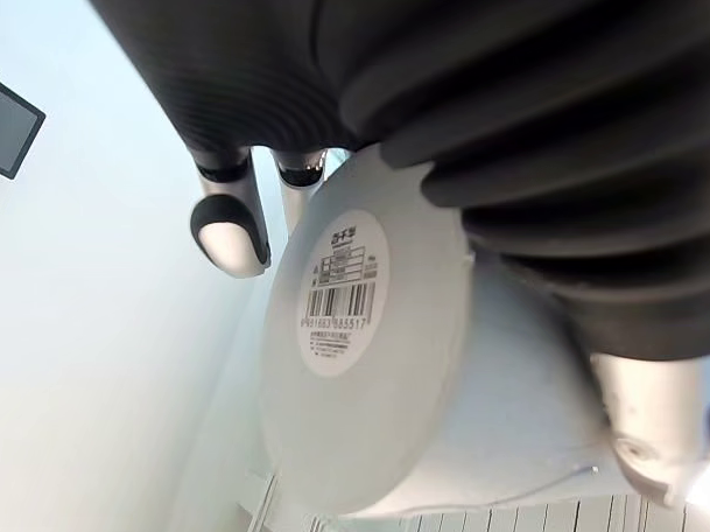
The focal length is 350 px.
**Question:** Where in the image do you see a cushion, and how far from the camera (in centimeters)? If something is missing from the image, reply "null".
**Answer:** null

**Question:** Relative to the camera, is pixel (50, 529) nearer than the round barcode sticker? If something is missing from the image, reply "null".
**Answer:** No

